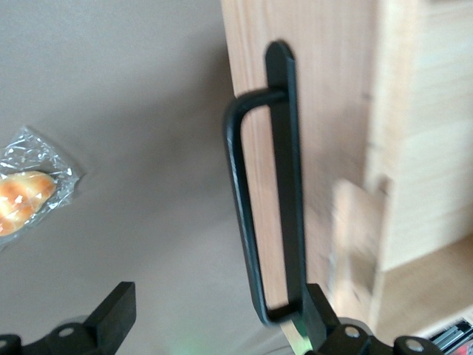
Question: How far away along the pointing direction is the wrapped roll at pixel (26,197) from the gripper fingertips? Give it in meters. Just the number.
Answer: 0.157

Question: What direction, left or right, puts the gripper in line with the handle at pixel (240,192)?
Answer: right

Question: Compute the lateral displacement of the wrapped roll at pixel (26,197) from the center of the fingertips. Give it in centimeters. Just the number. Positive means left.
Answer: +22.3

